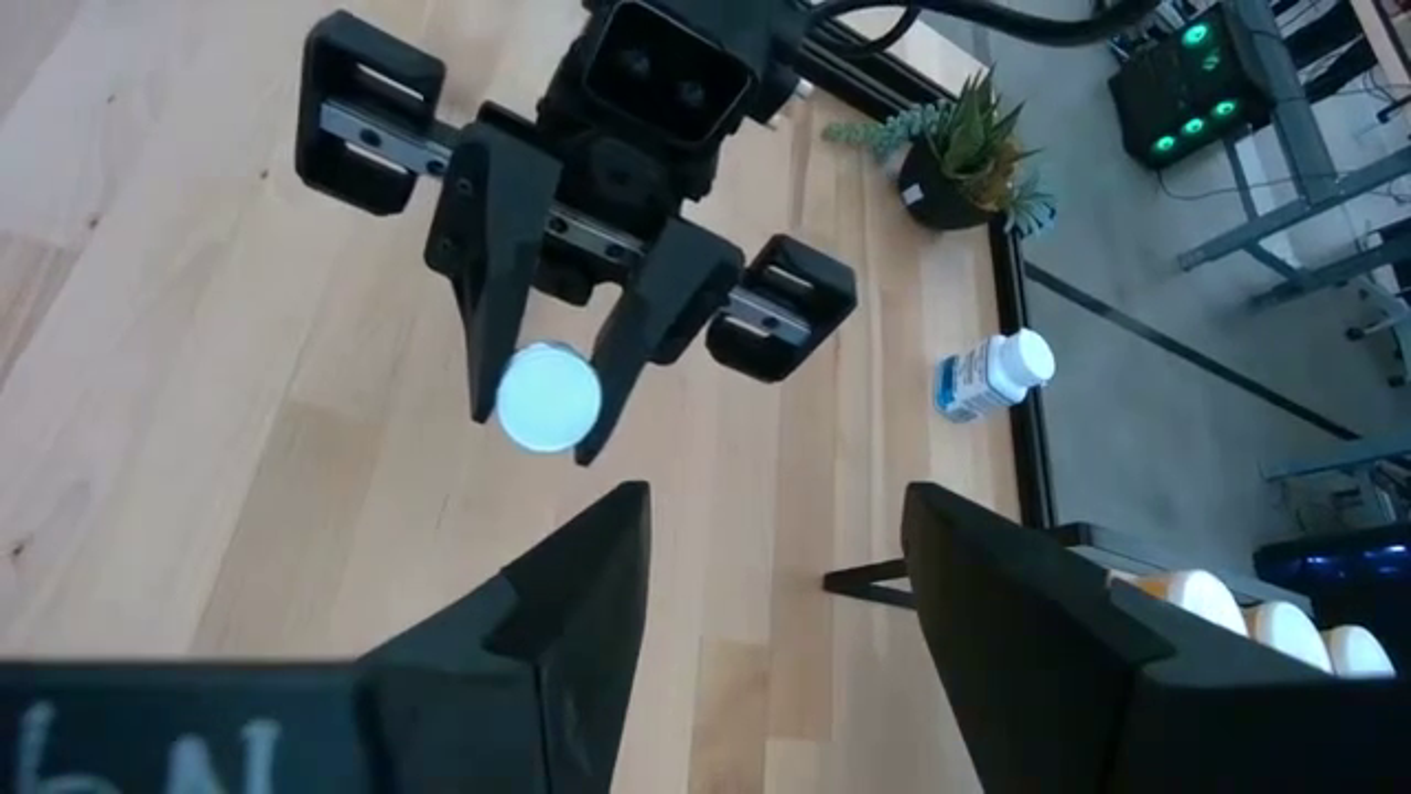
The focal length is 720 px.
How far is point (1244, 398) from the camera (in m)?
2.936
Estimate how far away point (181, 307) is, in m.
0.326
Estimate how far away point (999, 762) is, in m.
0.078
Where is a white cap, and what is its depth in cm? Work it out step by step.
Pixel: (552, 389)
Opposite edges: (548, 342), (548, 451)
Apparent span = 451 - 342 = 109 px
Actual span: about 2.7 cm
Distance = focal length * actual span / apparent span = 720 * 2.7 / 109 = 17.8 cm
